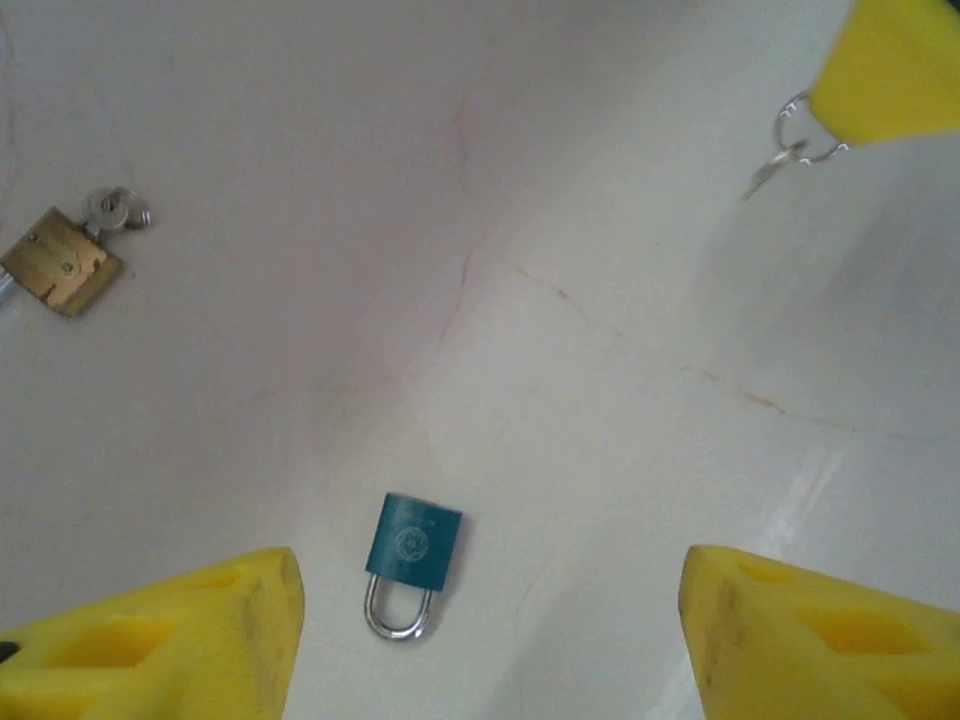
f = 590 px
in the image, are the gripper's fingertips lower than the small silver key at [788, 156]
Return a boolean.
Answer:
True.
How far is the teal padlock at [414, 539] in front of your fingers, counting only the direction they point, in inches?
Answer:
Approximately 2.6 inches.
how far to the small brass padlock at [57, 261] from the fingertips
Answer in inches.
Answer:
Roughly 7.3 inches.
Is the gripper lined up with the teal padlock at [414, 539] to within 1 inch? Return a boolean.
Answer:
false
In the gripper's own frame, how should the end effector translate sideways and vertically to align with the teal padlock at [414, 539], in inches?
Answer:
0.9 inches to the left, 2.1 inches down.
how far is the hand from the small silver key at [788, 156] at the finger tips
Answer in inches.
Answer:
approx 7.7 inches
